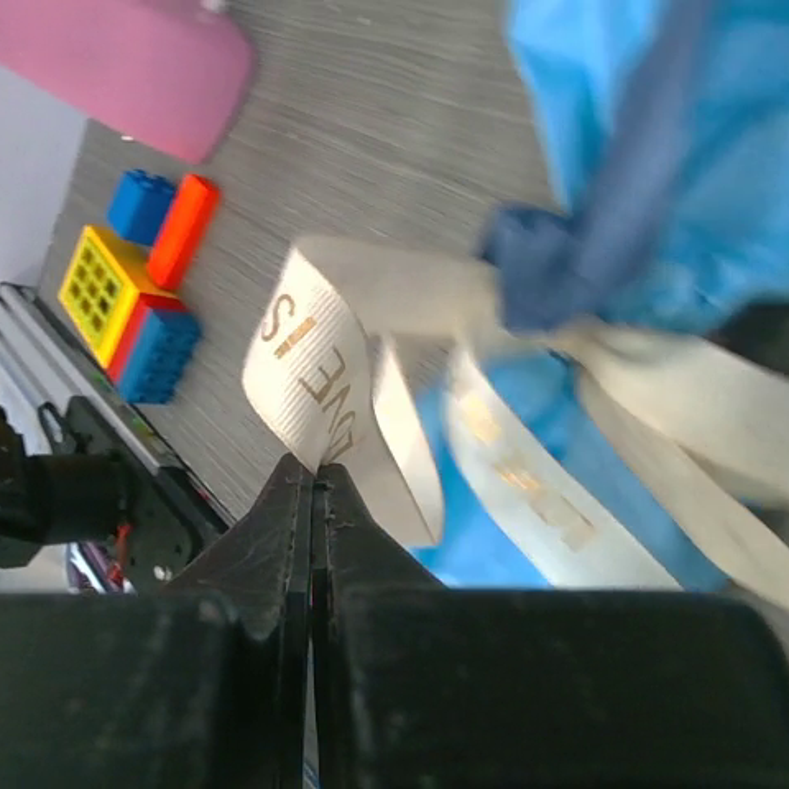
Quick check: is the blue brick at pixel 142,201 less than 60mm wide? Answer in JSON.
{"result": true}

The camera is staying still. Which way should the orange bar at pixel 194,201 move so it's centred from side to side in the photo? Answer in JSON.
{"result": "right"}

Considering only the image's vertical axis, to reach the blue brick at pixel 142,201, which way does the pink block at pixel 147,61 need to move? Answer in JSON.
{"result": "down"}

